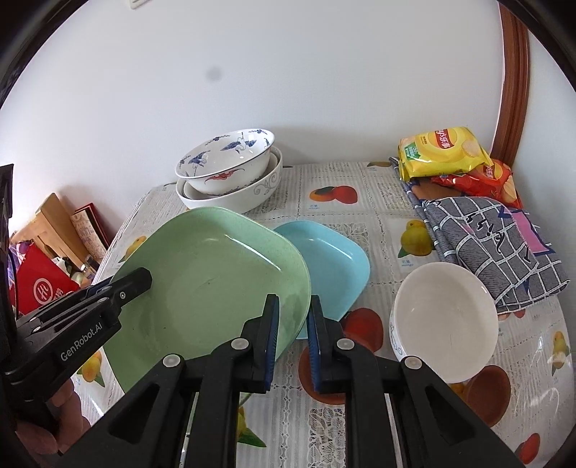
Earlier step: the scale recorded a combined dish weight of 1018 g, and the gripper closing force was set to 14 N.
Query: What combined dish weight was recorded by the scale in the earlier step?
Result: The scale recorded a combined dish weight of 1018 g.
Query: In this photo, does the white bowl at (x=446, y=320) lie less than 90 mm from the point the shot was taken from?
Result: no
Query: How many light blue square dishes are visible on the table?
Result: One
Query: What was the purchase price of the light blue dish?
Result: Cannot be determined from the photo
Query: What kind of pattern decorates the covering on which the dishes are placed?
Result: A fruit pattern
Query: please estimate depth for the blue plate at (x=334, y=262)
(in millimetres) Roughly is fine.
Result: The blue plate at (x=334, y=262) sits about 275 mm away.
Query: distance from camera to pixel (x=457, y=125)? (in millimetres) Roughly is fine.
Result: It's 363 mm away.
